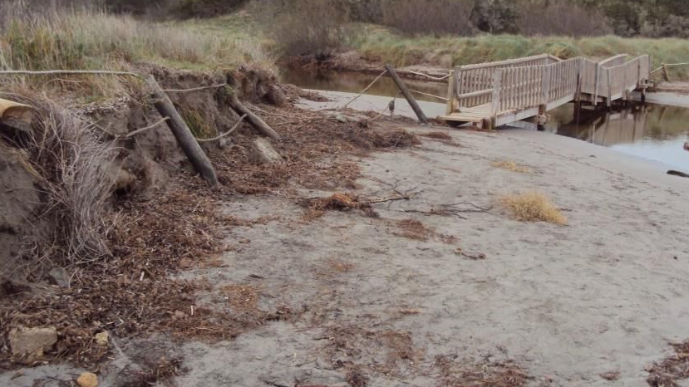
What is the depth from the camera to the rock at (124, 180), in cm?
624.2
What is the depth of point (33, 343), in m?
3.973
